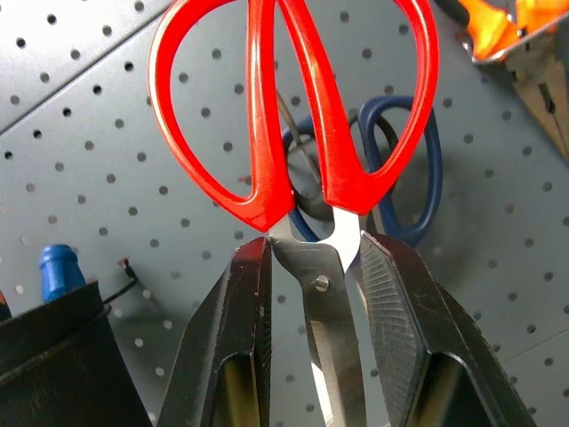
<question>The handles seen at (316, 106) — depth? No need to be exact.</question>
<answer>Roughly 10 cm</answer>
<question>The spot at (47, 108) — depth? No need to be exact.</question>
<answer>Roughly 24 cm</answer>
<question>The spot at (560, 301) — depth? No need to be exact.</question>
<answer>Roughly 23 cm</answer>
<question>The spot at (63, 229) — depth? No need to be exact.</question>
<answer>Roughly 25 cm</answer>
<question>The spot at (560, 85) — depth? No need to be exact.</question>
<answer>Roughly 20 cm</answer>
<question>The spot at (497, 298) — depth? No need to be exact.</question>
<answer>Roughly 23 cm</answer>
